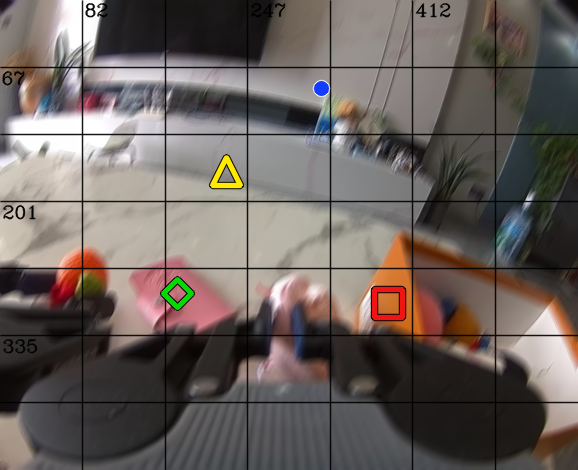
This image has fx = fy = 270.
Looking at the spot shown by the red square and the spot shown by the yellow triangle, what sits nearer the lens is the spot shown by the red square.
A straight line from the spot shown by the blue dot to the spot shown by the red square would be 157 cm long.
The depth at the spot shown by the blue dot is 144 cm.
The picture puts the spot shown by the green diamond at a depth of 25 cm.
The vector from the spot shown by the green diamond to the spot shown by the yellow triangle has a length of 135 cm.
